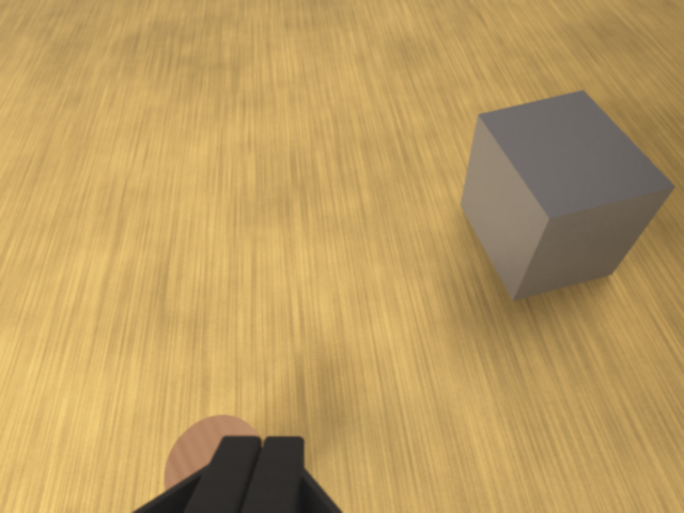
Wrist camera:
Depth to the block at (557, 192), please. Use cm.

About 16.7 cm

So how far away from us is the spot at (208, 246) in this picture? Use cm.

About 23.9 cm

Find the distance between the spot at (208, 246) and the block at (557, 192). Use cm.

About 16.4 cm

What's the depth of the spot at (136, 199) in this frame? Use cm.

About 26.3 cm

